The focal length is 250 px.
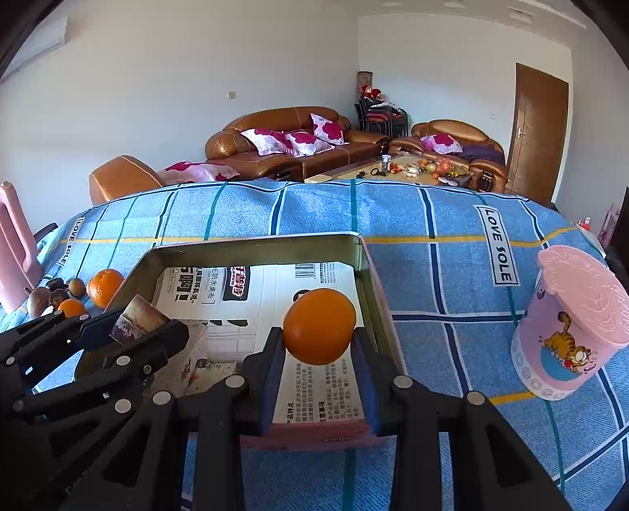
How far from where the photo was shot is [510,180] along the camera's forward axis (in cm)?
280.5

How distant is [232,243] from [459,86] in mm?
4141

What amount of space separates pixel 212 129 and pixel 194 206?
243.6 cm

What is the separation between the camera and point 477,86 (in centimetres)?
240.7

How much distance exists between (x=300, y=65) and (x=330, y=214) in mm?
3389

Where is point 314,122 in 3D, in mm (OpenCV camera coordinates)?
(3, -1573, 2643)

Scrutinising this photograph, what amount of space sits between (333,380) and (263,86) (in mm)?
3081

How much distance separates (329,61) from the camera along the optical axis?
2860mm

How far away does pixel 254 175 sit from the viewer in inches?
68.84

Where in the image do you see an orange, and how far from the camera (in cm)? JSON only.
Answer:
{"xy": [319, 326], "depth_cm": 10.6}

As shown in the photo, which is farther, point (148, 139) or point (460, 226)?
point (148, 139)

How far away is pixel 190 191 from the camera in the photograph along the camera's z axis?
282mm

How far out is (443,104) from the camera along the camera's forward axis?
114.24 inches

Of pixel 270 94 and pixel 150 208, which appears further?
pixel 270 94

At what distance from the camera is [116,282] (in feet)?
0.648

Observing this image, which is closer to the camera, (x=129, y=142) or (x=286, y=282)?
(x=286, y=282)

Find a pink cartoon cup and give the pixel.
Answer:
(575, 327)

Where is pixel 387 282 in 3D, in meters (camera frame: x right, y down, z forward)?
(0.064, 0.023, 0.210)

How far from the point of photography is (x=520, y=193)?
9.089 feet
